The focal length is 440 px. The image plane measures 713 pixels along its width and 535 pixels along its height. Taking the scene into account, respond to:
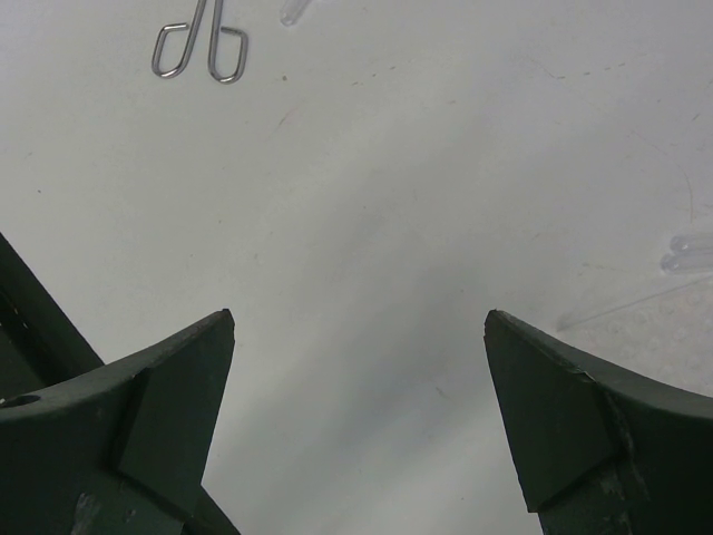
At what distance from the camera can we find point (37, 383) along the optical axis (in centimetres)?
31.8

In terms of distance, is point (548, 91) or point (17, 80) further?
point (17, 80)

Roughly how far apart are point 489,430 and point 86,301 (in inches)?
12.15

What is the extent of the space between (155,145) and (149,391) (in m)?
0.308

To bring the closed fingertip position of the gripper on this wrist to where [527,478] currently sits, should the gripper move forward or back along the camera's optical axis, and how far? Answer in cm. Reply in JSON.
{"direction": "back", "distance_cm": 3.7}

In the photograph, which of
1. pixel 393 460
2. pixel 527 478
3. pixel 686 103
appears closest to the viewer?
pixel 527 478

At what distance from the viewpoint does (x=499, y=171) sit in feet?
1.048

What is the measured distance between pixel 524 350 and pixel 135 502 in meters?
0.095

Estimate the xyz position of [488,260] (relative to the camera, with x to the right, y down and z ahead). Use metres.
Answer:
(0.090, -0.007, 0.309)

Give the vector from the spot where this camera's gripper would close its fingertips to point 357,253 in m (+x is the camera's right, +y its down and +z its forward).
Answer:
(-0.002, -0.029, 0.167)

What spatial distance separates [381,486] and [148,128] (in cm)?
32.3

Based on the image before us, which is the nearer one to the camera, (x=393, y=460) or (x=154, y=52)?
(x=393, y=460)

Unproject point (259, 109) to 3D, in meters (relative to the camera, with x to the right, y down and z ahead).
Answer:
(-0.081, -0.127, 0.343)

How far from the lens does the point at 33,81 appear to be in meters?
0.364

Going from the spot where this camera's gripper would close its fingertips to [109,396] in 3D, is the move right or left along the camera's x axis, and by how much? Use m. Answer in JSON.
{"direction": "left", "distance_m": 0.045}

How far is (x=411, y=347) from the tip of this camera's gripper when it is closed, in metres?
0.161

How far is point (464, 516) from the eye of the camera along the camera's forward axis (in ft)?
0.924

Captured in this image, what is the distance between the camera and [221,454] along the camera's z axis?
30.1cm

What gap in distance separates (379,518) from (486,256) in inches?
7.53

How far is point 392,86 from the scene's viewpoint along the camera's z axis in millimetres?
338

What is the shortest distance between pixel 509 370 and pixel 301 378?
0.204 meters

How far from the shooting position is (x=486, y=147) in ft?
1.061

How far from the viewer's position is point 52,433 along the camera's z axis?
0.063m

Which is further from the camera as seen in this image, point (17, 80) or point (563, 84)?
point (17, 80)

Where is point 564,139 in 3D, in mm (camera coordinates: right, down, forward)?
(150, -97, 320)

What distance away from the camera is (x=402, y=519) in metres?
0.284

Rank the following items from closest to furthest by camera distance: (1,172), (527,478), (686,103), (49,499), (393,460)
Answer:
(49,499) < (527,478) < (393,460) < (686,103) < (1,172)
